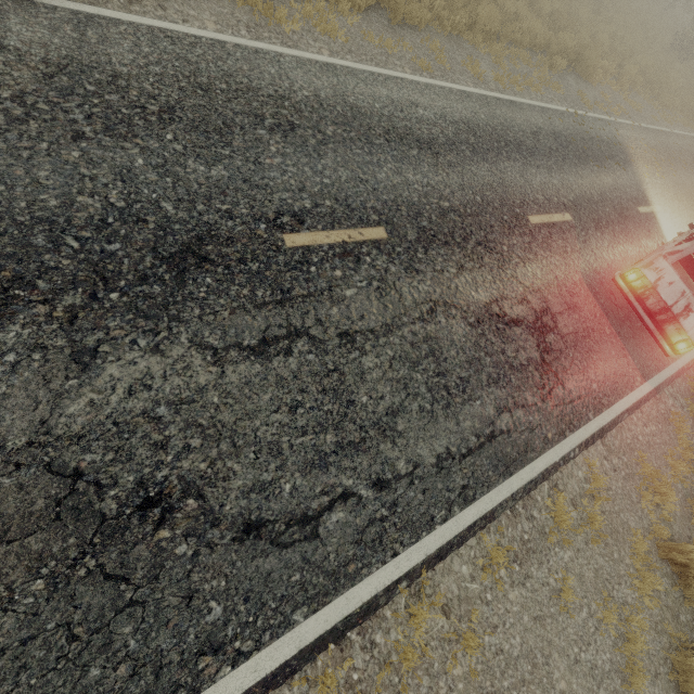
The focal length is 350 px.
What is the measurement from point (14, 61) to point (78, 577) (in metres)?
4.92

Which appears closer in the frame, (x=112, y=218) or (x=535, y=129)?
(x=112, y=218)

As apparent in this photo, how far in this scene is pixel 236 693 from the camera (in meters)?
2.55

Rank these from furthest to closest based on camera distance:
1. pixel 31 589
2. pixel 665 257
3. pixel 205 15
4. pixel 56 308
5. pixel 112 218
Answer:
1. pixel 665 257
2. pixel 205 15
3. pixel 112 218
4. pixel 56 308
5. pixel 31 589

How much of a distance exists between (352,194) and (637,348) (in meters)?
6.11

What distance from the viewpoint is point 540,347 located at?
17.6ft

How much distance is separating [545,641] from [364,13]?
36.8 ft

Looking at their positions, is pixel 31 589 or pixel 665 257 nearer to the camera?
pixel 31 589

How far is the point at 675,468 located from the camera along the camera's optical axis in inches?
235

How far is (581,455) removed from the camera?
16.8 feet

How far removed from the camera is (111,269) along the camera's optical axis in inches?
124

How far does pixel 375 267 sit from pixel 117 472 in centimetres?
344

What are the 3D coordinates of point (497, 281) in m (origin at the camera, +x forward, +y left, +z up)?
(5.45, -2.36, 1.03)

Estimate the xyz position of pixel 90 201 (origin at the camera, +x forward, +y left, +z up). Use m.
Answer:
(3.30, 2.44, 1.39)

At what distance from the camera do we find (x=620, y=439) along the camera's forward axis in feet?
18.6

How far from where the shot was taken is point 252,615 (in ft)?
8.96

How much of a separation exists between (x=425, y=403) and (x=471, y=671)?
2.63 meters

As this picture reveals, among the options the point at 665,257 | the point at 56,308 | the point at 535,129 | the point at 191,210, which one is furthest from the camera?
the point at 535,129

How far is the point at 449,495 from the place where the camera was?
3842 millimetres

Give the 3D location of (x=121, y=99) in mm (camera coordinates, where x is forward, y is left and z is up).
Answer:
(3900, 2529, 2785)

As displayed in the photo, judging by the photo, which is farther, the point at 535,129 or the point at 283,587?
the point at 535,129

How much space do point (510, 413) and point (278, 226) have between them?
3.82 meters

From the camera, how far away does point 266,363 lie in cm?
343
